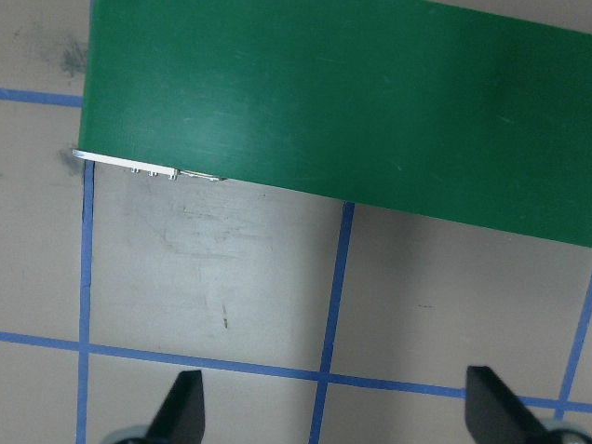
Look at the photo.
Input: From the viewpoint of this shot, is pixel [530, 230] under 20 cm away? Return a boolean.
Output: false
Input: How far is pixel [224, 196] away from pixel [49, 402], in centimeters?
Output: roughly 28.4 cm
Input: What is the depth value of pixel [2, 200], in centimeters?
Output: Maybe 40.7 cm.
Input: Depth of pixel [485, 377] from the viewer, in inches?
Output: Close to 5.3 in.
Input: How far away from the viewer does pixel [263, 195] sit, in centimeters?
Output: Pixel [263, 195] sits about 40.0 cm away.
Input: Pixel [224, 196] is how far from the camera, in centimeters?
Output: Approximately 40.1 cm.
